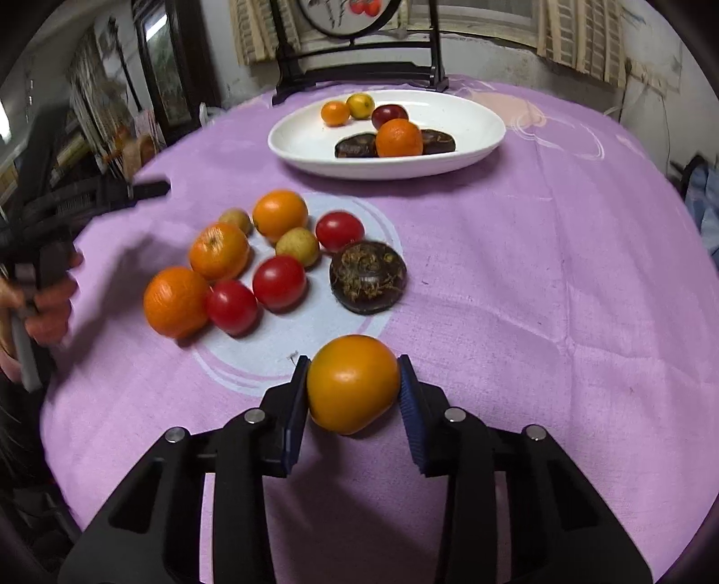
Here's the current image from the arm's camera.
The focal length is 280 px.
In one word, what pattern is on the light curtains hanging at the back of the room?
Checked

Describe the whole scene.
A black gripper holds a round yellow-orange item above a table covered with a purple cloth. Several red, orange and brownish round items are grouped on the cloth, and a white plate behind them holds more. A hand with another black device is at the left, and curtains and a window are in the background.

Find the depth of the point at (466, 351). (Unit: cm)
12.4 cm.

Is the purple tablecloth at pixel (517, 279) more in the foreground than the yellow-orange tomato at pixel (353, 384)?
No.

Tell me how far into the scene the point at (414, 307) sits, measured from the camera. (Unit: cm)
14.3 cm.

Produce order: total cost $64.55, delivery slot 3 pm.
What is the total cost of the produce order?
The total cost of the produce order is $64.55.

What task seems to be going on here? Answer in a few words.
Sorting or moving produce

